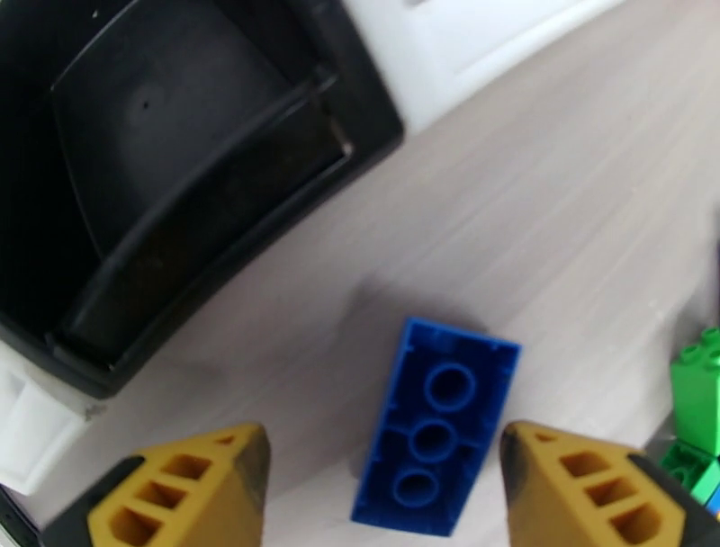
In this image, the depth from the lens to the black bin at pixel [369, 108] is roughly 0.079 m.
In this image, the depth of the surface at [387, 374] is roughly 0.112 m.
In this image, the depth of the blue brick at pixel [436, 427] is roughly 0.096 m.
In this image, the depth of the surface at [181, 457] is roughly 0.068 m.
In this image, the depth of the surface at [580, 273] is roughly 0.112 m.
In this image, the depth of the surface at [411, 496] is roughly 0.091 m.
